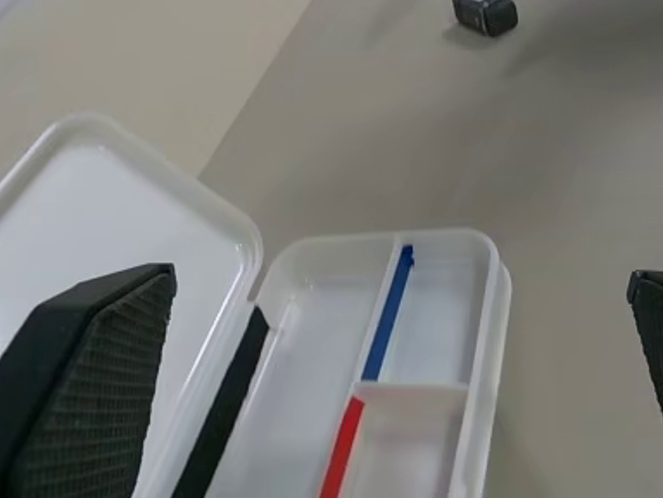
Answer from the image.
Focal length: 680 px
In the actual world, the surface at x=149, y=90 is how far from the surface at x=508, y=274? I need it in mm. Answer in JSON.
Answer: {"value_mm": 287}
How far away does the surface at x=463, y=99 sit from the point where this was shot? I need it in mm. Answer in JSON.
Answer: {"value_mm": 301}
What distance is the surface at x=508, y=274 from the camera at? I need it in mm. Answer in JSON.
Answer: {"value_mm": 220}
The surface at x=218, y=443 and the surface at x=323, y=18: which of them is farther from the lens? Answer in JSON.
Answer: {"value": "surface at x=323, y=18"}
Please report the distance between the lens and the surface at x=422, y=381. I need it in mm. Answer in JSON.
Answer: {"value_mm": 214}
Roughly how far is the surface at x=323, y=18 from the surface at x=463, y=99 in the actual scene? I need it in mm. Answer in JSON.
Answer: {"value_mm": 146}
